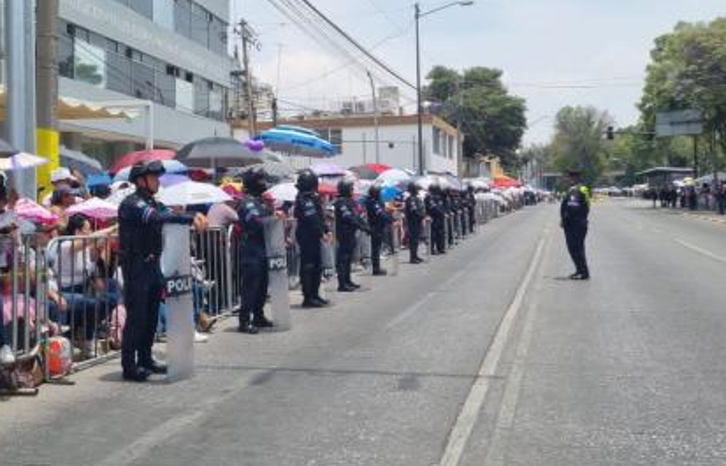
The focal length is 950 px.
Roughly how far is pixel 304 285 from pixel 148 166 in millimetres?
5379

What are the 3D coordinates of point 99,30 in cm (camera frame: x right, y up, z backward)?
(-829, 635, -2904)

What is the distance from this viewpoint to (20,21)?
10.5 metres

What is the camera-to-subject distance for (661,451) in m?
5.80

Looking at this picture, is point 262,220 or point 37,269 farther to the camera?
point 262,220

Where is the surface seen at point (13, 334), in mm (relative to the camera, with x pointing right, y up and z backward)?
(-2765, -808, -7371)

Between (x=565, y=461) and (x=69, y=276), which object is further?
(x=69, y=276)

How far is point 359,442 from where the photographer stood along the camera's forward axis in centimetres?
595

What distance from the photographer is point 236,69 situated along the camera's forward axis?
149 feet

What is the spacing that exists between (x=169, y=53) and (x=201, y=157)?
2027 centimetres

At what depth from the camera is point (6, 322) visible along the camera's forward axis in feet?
24.5

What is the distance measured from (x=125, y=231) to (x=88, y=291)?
134cm

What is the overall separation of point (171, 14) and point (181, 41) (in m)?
1.19

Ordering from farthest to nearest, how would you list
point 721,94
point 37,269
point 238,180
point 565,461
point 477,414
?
point 721,94
point 238,180
point 37,269
point 477,414
point 565,461

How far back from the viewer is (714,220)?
149 feet

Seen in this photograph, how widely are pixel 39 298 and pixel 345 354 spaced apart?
2.92 meters

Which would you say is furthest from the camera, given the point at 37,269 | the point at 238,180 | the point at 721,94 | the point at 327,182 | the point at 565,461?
the point at 721,94

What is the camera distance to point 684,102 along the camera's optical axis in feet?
201

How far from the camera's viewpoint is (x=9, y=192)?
906 cm

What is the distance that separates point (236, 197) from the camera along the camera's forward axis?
44.4 ft

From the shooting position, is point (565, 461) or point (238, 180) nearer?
point (565, 461)

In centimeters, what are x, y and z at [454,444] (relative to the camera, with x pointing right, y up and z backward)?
(55, -128, -592)

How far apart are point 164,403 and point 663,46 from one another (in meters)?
71.3
